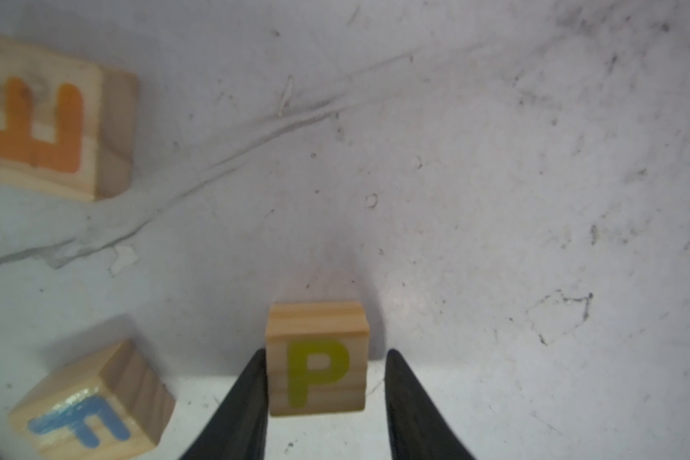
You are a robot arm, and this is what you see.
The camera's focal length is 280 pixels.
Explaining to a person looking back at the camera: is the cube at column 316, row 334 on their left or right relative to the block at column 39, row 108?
Left.
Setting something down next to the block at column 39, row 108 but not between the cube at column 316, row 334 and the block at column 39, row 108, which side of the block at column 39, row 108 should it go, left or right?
Left.
